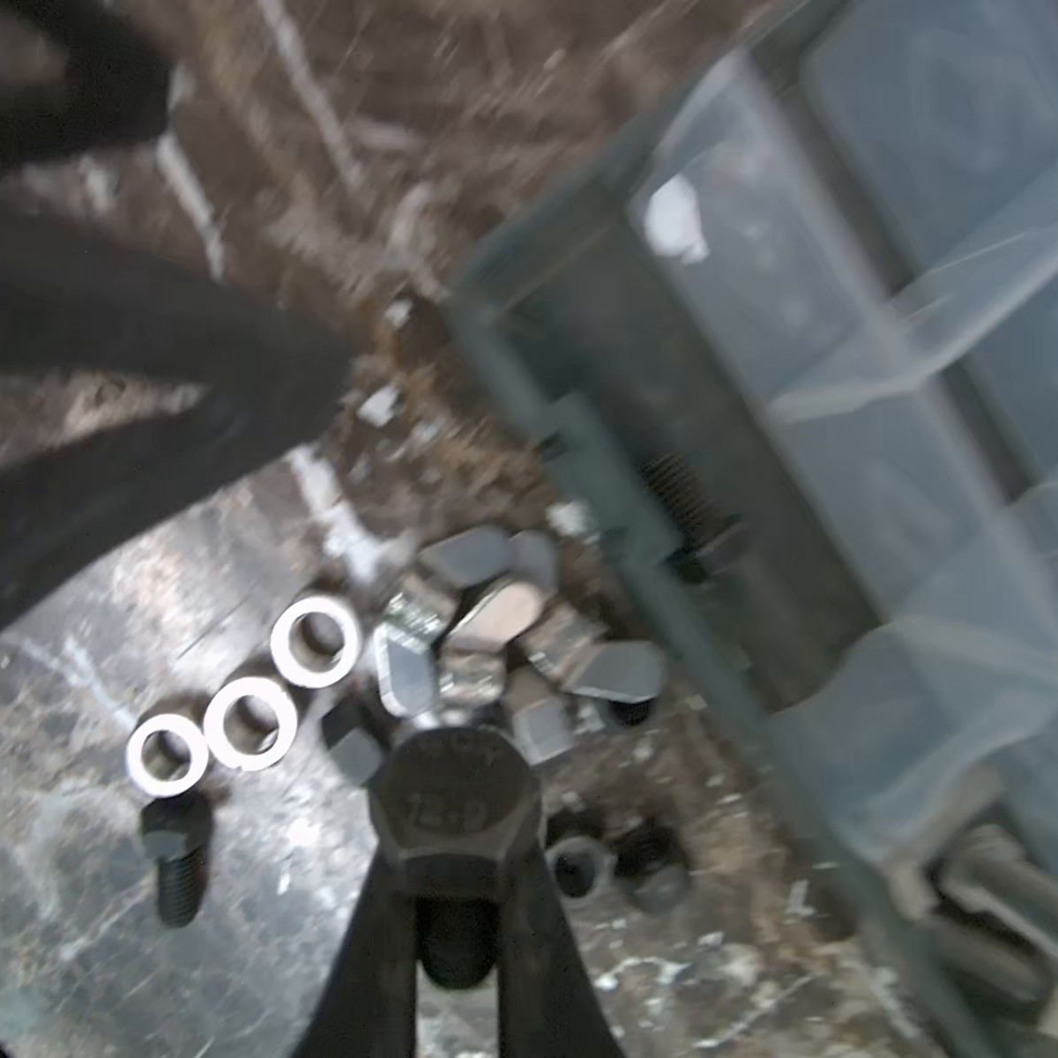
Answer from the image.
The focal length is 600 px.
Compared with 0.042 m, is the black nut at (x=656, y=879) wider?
No
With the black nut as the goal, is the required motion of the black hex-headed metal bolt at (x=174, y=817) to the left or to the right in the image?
Right
